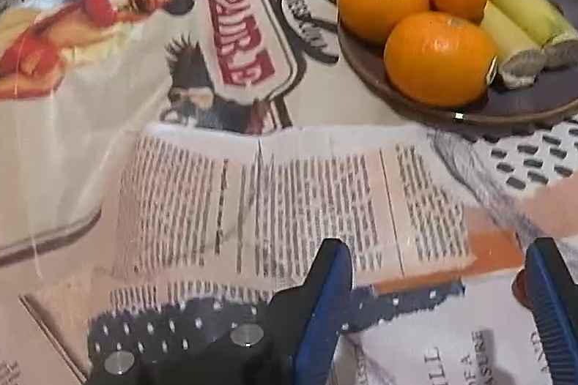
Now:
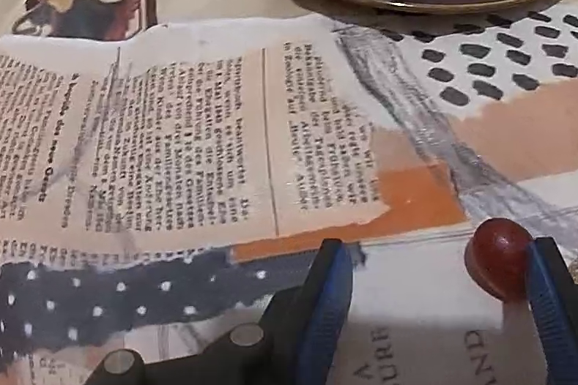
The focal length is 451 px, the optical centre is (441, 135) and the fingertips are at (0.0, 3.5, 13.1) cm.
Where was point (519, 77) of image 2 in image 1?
[558, 167]
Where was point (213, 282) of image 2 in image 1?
[361, 308]
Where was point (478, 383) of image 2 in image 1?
[539, 367]
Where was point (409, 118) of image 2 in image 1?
[486, 198]
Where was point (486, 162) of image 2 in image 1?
[538, 226]
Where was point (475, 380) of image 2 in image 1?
[537, 365]
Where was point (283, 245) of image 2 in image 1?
[408, 283]
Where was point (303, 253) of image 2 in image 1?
[423, 288]
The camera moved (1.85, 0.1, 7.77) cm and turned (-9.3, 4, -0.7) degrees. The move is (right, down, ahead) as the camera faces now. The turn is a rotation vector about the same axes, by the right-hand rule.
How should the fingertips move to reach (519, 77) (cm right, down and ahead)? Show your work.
In image 1: (558, 167)
Lens distortion: too large to triangulate
Depth ~ 18.0 cm
Right of the camera = (x - centre x) * depth / focal length = (519 - 441) * 18.0 / 451 = 3.1 cm
Down from the camera = (y - centre y) * depth / focal length = (77 - 135) * 18.0 / 451 = -2.3 cm
Offset = (right, down, depth) - fingertips = (3.1, -2.3, 18.0) - (0.0, 3.5, 13.1) = (3.1, -5.8, 4.9) cm
Is that point where the fingertips would close? no
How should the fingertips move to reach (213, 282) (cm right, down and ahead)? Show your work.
In image 1: (361, 308)
Lens distortion: too large to triangulate
Depth ~ 11.7 cm
Right of the camera ~ -6.8 cm
Down from the camera ~ 4.4 cm
Offset = (right, down, depth) - fingertips = (-6.8, 4.4, 11.7) - (0.0, 3.5, 13.1) = (-6.8, 0.9, -1.4) cm
Is that point where the fingertips would close? no
